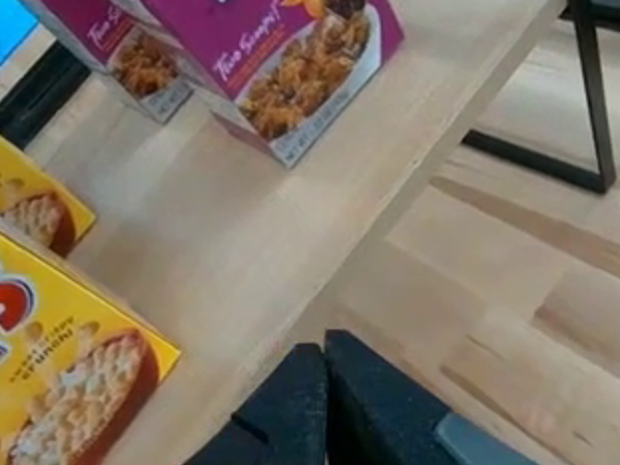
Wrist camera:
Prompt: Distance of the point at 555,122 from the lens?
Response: roughly 0.396 meters

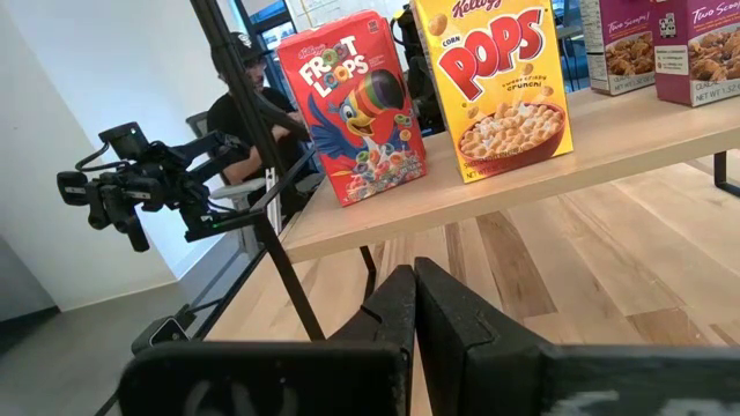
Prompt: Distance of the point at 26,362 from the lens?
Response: roughly 2.678 meters

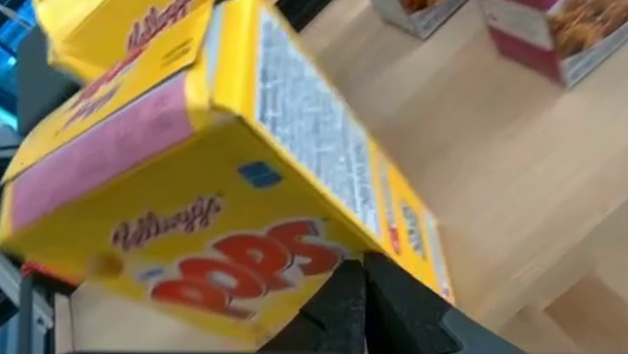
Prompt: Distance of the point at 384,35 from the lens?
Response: roughly 0.266 meters

